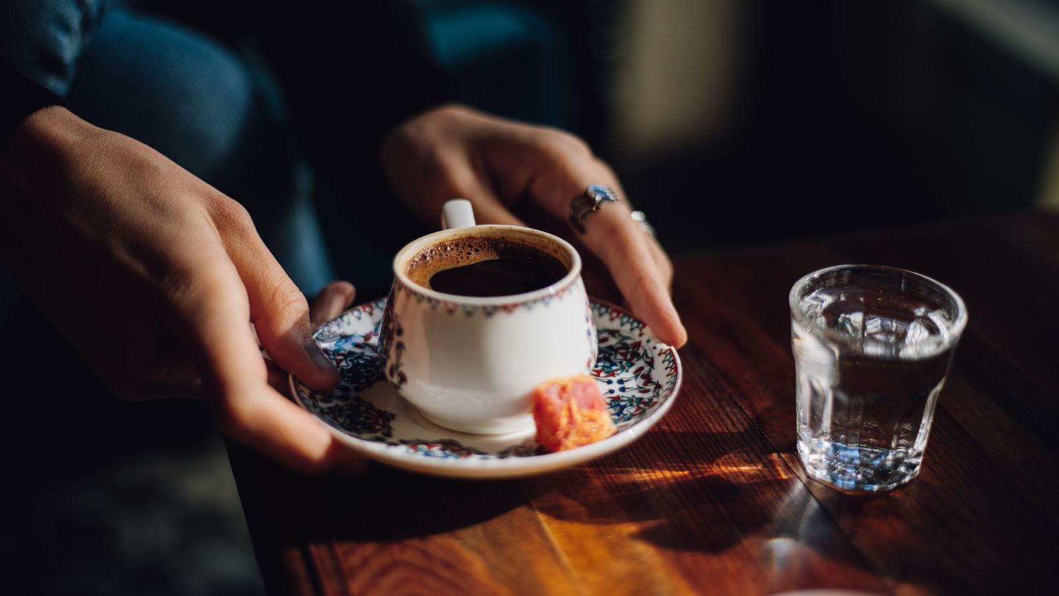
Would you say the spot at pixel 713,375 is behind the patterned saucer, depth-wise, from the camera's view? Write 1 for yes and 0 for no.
1
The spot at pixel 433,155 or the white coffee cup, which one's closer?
white coffee cup
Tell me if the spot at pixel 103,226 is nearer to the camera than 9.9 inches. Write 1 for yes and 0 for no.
0
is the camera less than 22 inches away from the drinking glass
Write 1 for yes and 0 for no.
1
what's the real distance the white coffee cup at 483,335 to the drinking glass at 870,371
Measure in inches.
4.5
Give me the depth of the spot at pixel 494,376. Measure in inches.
15.1
